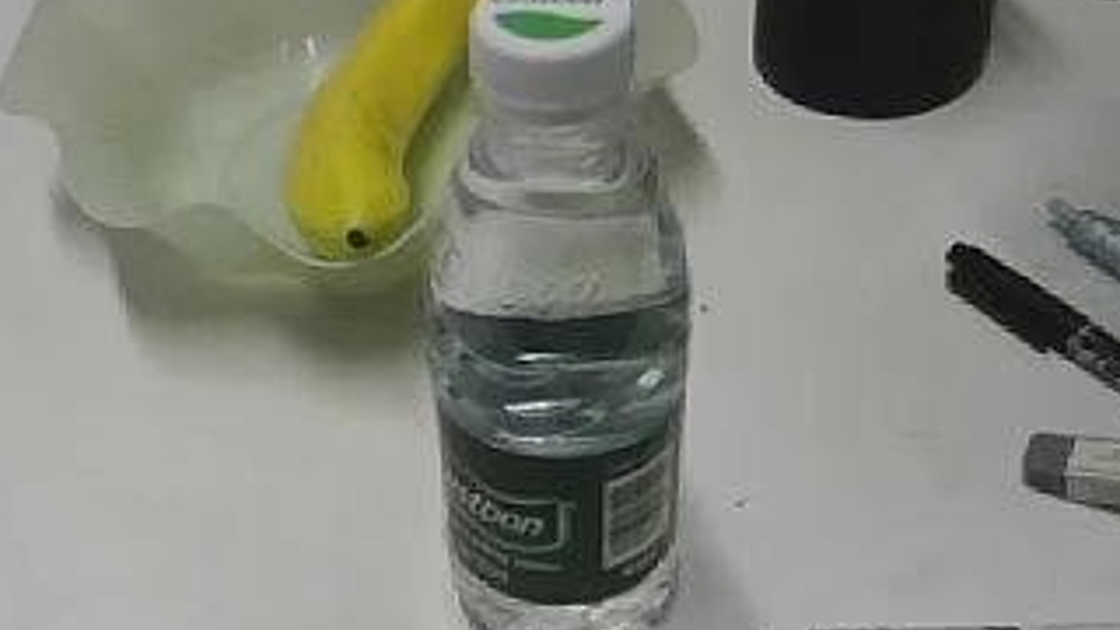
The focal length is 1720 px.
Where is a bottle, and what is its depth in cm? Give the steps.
Position in the image: (561, 390)
Opposite edges: (428, 313), (687, 313)
Span in pixels = 687 - 428 = 259 px
Physical span: about 5.5 cm
Depth = focal length * physical span / span in pixels = 1720 * 5.5 / 259 = 36.5 cm
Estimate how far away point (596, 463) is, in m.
0.38
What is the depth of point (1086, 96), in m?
0.57
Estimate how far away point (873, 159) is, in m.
0.55
